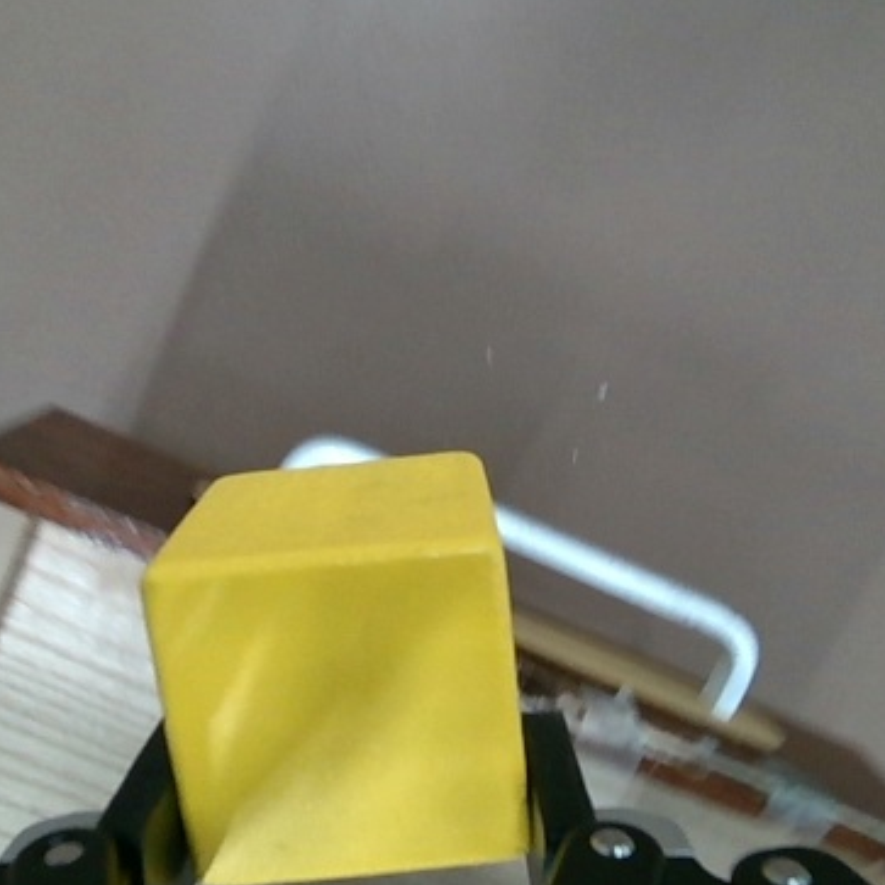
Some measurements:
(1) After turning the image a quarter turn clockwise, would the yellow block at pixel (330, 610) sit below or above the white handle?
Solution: above
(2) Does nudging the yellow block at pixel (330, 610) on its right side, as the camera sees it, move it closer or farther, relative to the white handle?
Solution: farther
